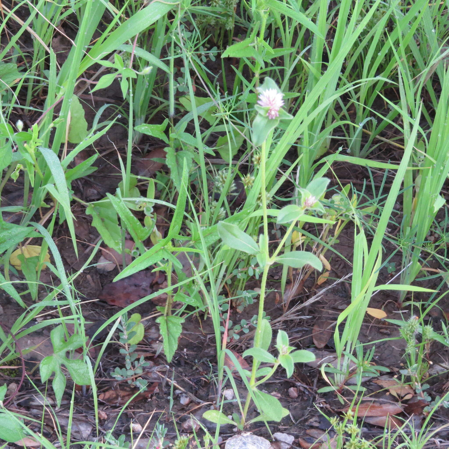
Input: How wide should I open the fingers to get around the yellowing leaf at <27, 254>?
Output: Roughly 0.027m.
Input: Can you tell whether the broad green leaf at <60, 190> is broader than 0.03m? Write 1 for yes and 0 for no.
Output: 0
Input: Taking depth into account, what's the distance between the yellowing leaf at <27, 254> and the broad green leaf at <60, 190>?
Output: 0.125m or so.
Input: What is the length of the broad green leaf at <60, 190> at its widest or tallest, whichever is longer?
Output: It's about 0.097m long.
